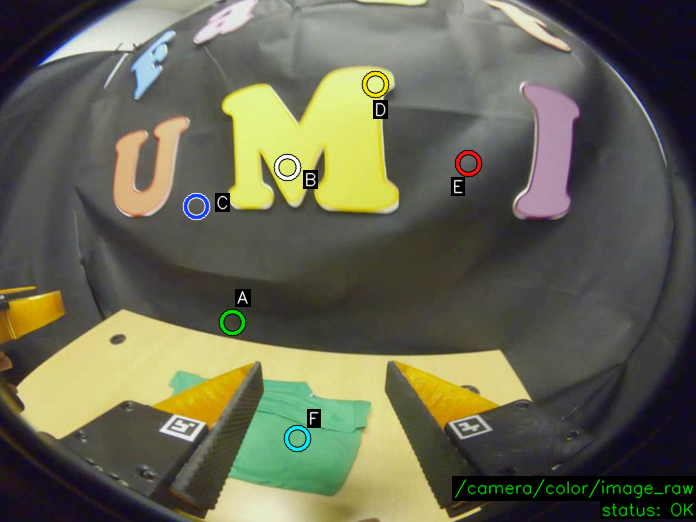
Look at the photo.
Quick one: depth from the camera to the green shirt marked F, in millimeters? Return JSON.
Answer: {"value_mm": 288}
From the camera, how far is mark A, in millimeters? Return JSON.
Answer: {"value_mm": 589}
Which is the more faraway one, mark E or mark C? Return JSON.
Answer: {"value": "mark C"}
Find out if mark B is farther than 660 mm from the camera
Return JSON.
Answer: {"value": false}
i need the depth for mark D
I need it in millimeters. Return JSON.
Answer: {"value_mm": 336}
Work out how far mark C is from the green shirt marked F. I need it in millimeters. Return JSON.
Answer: {"value_mm": 566}
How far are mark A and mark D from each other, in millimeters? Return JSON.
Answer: {"value_mm": 693}
